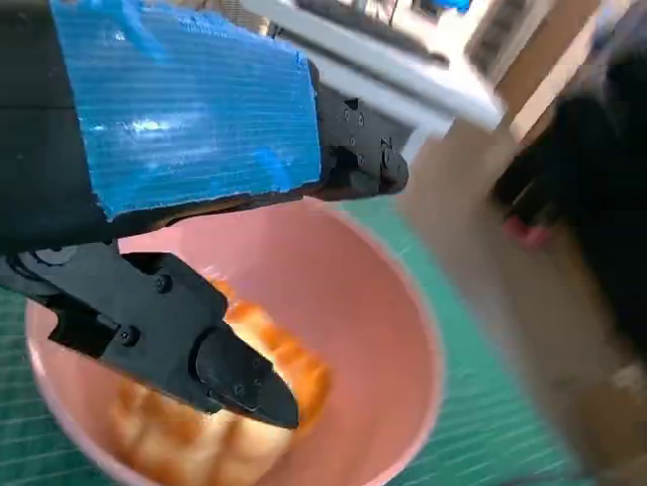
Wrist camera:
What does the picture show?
A black gripper with blue tape is held over a pink bowl containing a bread-like item.
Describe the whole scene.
A black robotic gripper, partly wrapped in blue tape, reaches over a pink bowl with an orange-brown and cream bread-like item inside. The bowl sits on a green gridded surface. The background is blurry, with a pale structure at the top, a brownish floor and a dark shape on the right.
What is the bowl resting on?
A green surface with grid lines
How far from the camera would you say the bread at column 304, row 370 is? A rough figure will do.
~214 millimeters.
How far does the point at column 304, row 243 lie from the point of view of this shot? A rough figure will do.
~274 millimeters.
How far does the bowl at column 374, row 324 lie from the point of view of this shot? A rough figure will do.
~249 millimeters.
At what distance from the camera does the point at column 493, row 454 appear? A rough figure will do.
~294 millimeters.
